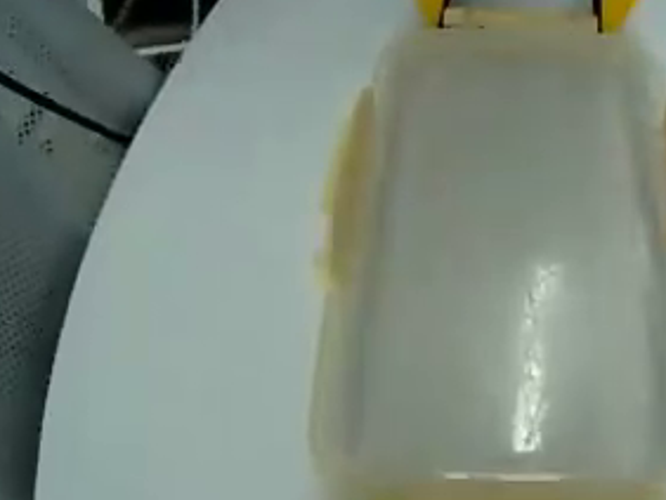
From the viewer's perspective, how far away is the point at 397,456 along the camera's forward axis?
0.423 ft

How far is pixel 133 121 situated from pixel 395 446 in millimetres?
227

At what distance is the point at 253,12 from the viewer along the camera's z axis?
0.273 meters

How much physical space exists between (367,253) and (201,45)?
0.618ft

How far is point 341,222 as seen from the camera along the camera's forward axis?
0.176m

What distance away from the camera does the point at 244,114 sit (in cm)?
22.9

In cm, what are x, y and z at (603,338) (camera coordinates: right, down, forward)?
(7.6, 2.5, 12.5)

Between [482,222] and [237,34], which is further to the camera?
[237,34]

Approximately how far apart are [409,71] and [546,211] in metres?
0.086

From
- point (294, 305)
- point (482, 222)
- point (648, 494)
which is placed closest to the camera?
point (648, 494)

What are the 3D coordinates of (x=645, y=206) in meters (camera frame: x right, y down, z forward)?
(0.099, -0.016, 0.139)

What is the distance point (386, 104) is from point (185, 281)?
10.5 cm

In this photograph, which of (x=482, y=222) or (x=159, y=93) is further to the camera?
(x=159, y=93)

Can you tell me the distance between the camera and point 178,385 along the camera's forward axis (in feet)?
0.578

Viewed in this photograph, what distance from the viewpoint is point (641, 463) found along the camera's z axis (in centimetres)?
10.6

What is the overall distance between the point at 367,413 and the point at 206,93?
18.4 centimetres

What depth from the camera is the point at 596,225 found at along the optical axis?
0.141 m

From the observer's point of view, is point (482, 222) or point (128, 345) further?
point (128, 345)

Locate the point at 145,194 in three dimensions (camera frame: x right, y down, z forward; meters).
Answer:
(-0.091, -0.027, 0.226)

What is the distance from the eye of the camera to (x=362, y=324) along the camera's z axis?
5.98 inches

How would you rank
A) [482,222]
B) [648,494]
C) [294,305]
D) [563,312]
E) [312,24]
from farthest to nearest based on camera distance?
[312,24], [294,305], [482,222], [563,312], [648,494]

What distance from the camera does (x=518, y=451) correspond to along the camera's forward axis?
11.9 centimetres

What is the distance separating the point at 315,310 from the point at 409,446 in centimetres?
6.0
